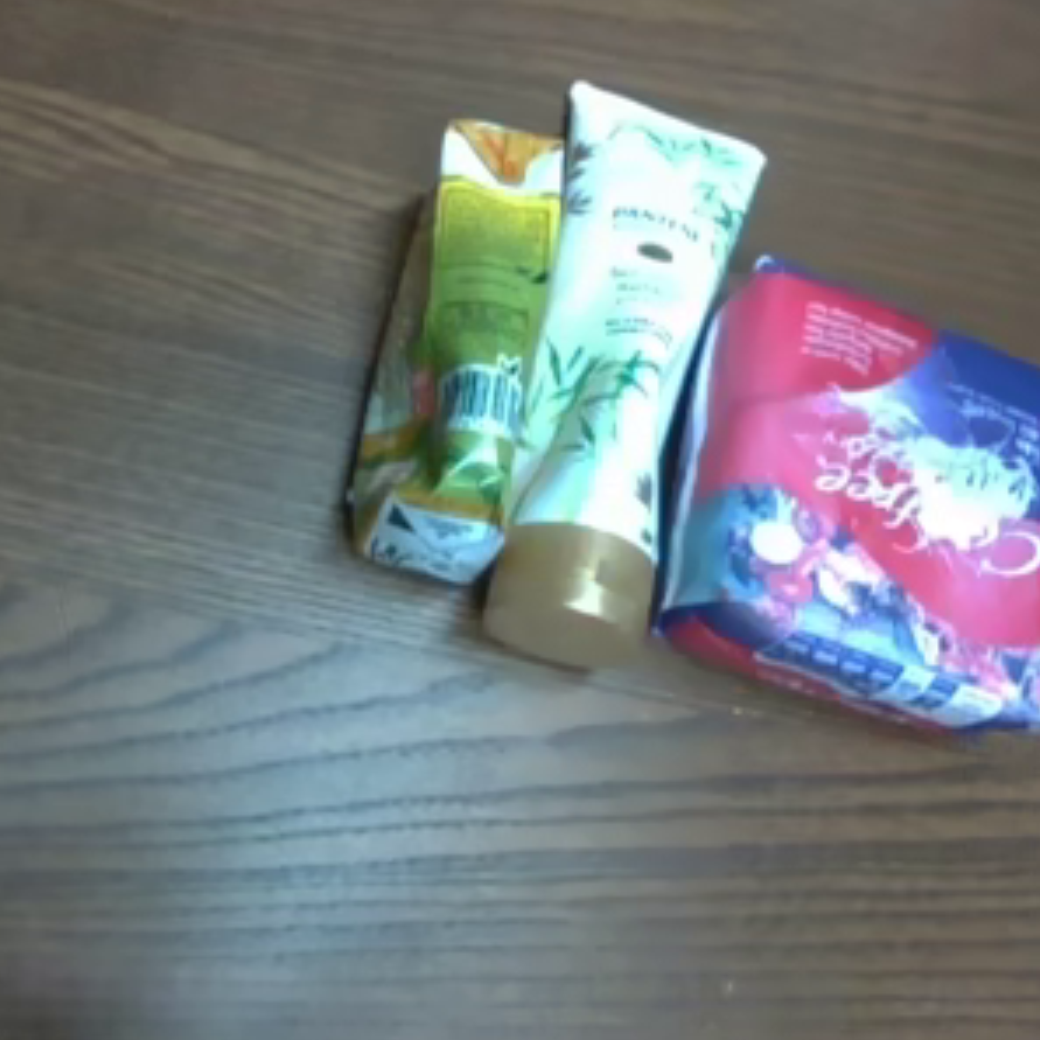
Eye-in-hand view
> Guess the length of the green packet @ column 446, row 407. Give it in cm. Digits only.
13.9
